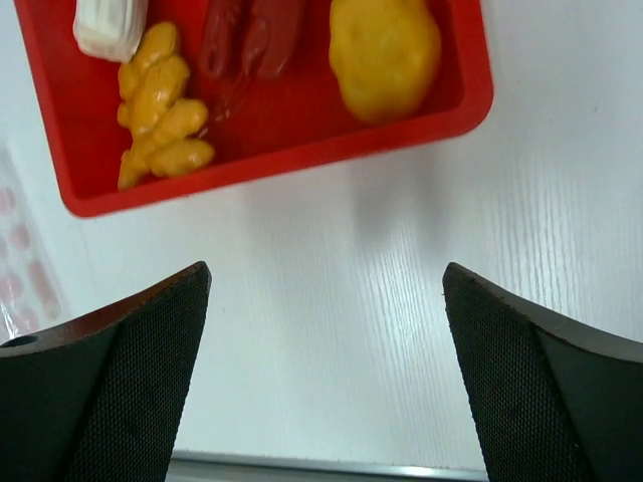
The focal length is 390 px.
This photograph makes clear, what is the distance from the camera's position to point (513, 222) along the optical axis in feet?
0.92

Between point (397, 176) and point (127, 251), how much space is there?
11.03 inches

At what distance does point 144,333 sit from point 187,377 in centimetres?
3.6

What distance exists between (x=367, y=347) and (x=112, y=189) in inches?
9.56

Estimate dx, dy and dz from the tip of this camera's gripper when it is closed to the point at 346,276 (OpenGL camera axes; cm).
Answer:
(1.2, -2.6, -16.9)

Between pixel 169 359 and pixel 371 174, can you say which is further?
pixel 371 174

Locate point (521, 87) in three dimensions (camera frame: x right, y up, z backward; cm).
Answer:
(13.2, 9.5, -27.1)

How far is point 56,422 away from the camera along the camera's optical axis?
64 millimetres

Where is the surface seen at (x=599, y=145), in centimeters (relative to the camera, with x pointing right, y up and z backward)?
(18.1, 5.3, -26.1)

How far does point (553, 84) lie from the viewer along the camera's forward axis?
26.6 centimetres

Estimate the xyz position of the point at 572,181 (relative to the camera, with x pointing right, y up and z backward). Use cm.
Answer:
(16.7, 2.9, -26.8)

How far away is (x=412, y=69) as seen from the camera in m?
0.24

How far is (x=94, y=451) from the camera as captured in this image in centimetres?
7.5

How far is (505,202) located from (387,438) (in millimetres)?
219

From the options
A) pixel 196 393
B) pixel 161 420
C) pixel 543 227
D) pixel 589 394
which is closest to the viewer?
pixel 589 394

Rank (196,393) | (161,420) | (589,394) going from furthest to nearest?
1. (196,393)
2. (161,420)
3. (589,394)

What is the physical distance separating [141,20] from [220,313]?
0.25 meters

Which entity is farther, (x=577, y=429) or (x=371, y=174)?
(x=371, y=174)

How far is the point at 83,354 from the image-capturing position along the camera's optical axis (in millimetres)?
72

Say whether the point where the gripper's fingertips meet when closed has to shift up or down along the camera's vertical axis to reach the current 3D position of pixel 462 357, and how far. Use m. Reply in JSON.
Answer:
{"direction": "down", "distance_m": 0.028}

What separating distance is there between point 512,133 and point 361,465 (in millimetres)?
303

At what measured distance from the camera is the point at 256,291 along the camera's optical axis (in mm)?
343

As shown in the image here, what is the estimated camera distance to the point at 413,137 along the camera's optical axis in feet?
0.73

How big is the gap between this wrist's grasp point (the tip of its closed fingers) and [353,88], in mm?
145

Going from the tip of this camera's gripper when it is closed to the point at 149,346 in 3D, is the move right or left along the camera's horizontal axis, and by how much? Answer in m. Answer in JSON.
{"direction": "left", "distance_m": 0.047}

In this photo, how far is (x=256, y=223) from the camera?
338mm
